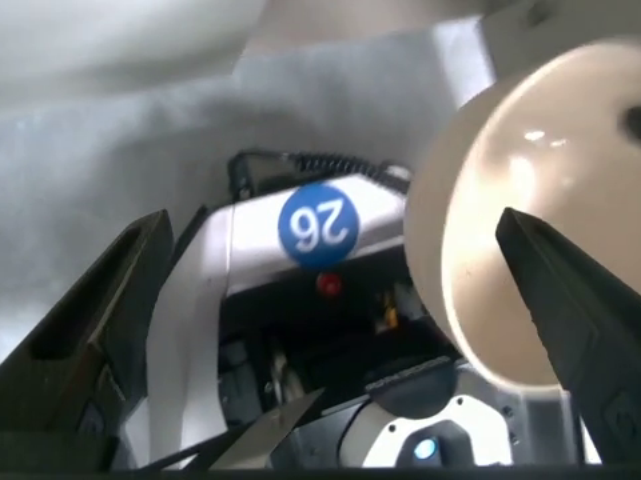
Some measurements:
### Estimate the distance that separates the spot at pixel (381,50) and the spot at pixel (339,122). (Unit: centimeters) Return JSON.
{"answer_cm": 13.6}

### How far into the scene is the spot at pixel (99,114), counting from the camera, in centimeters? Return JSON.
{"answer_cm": 58.9}

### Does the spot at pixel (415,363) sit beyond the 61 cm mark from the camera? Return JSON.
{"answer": false}

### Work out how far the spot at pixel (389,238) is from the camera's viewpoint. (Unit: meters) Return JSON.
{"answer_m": 0.521}

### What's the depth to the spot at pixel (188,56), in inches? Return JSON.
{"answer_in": 18.2}

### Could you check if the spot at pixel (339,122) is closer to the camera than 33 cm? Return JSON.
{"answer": false}

